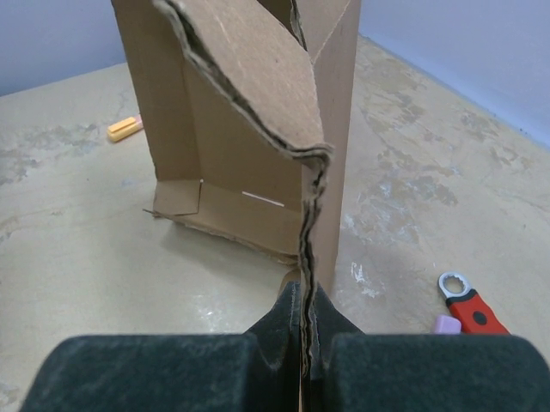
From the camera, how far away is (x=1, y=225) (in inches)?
19.02

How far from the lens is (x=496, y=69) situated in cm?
55.6

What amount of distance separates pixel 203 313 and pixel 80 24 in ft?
1.948

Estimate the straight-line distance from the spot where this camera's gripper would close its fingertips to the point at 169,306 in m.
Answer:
0.277

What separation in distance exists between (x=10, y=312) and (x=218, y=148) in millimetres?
271

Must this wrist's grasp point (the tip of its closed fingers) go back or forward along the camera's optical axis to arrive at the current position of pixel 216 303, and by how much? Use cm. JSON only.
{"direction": "forward", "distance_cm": 23.7}

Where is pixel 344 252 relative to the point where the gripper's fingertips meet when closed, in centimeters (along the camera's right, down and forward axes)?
(6.5, 2.4, 26.3)

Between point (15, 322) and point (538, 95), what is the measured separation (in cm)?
71.2

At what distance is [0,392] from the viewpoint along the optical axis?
34.6cm

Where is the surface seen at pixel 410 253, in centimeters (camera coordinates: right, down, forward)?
(15.0, 5.3, 40.1)

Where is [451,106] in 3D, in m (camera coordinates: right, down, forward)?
(0.284, -0.160, 0.576)

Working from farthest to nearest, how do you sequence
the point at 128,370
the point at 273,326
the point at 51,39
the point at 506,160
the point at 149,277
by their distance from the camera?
the point at 51,39 → the point at 506,160 → the point at 149,277 → the point at 273,326 → the point at 128,370

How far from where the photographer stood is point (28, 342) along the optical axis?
37.6 centimetres

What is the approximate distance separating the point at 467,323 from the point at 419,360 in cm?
35.2

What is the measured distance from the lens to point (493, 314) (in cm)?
33.3

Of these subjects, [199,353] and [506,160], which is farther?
[506,160]

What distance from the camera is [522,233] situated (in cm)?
40.3

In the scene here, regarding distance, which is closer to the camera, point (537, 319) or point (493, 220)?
point (537, 319)

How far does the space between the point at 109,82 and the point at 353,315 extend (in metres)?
0.598

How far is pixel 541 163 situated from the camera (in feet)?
1.560

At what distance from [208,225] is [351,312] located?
0.194 m

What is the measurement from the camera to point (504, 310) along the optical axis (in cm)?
34.7

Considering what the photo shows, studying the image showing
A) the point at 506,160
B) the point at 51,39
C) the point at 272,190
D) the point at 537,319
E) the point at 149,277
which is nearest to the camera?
the point at 537,319

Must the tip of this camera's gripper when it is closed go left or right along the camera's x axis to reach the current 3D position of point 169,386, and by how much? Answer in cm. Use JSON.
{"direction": "left", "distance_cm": 2.1}

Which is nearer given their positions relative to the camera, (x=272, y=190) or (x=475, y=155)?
(x=272, y=190)

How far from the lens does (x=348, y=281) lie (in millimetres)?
386

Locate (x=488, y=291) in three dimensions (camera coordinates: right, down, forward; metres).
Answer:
(0.219, 0.088, 0.361)
